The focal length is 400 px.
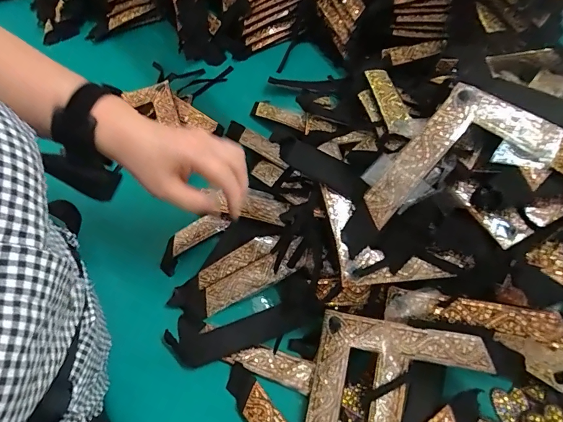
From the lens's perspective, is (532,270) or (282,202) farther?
(282,202)

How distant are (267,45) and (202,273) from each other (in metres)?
0.41

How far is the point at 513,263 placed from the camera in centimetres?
36.1

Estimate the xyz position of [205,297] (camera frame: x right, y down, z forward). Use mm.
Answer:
(-86, 98, 443)

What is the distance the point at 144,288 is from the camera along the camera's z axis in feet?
1.65

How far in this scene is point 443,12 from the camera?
0.59 metres

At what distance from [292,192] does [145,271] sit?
222mm

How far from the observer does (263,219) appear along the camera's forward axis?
1.508ft

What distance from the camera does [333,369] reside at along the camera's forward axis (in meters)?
0.39

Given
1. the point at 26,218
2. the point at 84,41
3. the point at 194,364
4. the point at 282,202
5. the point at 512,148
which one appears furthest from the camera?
the point at 84,41

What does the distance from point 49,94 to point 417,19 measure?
510 mm

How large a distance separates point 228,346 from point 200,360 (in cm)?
3.3

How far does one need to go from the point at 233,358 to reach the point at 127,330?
0.15 meters

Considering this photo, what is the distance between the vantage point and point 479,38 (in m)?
0.55

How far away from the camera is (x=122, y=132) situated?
33.1 cm

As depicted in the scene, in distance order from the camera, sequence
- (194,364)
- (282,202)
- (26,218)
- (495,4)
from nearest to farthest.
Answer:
(26,218), (194,364), (282,202), (495,4)

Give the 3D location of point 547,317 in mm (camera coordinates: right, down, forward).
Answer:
(220, 89, 340)

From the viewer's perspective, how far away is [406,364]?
375 millimetres

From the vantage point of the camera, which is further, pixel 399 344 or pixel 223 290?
pixel 223 290

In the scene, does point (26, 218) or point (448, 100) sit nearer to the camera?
point (26, 218)

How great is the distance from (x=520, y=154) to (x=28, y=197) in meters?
0.36

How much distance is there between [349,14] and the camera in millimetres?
615

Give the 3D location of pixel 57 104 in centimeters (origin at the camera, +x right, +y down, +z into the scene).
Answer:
(-18.8, -8.9, 32.4)
